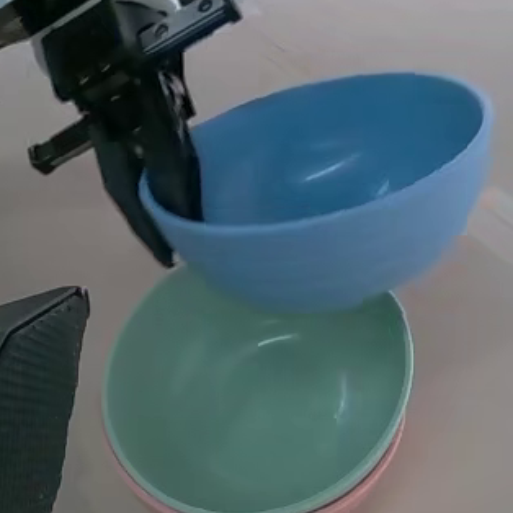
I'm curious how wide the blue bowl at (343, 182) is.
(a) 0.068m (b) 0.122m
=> b
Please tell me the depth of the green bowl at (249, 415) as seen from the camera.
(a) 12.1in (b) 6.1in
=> a
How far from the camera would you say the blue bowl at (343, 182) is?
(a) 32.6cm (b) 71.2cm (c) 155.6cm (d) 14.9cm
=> a
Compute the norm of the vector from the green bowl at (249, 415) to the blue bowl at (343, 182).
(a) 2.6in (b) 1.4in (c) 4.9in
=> c
